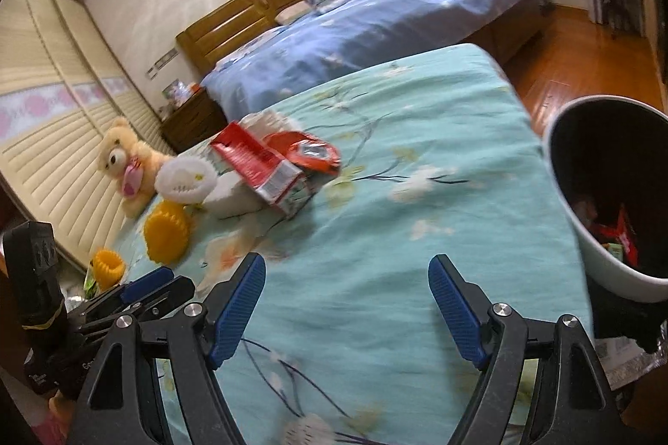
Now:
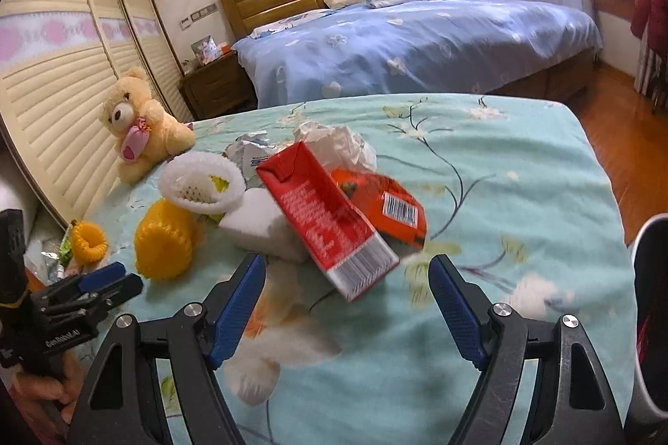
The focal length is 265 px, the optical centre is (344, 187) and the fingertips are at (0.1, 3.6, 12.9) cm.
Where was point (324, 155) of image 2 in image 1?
[261, 133]
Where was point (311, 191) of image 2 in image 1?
[243, 147]
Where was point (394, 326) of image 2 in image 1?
[319, 228]
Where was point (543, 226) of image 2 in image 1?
[433, 132]
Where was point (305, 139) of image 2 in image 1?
[244, 124]
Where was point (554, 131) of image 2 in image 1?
[452, 65]
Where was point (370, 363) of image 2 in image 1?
[305, 257]
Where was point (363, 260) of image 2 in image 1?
[278, 178]
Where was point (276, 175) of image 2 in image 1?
[222, 143]
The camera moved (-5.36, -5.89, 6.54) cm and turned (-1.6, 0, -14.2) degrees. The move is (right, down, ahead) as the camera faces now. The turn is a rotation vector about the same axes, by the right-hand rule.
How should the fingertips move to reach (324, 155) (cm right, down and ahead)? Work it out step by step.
In image 1: (261, 133)
Lens distortion: too large to triangulate
Estimated depth ≈ 18.8 cm
Right of the camera = (x − centre x) × depth ÷ focal length = (324 − 344) × 18.8 ÷ 265 = -1.4 cm
Down from the camera = (y − centre y) × depth ÷ focal length = (155 − 187) × 18.8 ÷ 265 = -2.3 cm
Offset = (right, down, depth) − fingertips = (-1.4, -2.3, 18.8) − (0.1, 3.6, 12.9) = (-1.5, -5.9, 5.9) cm
If I closed now, would that point be between the fingertips? no
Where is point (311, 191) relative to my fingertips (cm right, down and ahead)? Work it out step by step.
In image 1: (243, 147)
Lens distortion: too large to triangulate
Estimated depth ≈ 13.5 cm
Right of the camera = (x − centre x) × depth ÷ focal length = (311 − 344) × 13.5 ÷ 265 = -1.7 cm
Down from the camera = (y − centre y) × depth ÷ focal length = (191 − 187) × 13.5 ÷ 265 = 0.2 cm
Offset = (right, down, depth) − fingertips = (-1.7, 0.2, 13.5) − (0.1, 3.6, 12.9) = (-1.8, -3.4, 0.6) cm
If I closed now, would that point be between the fingertips? no
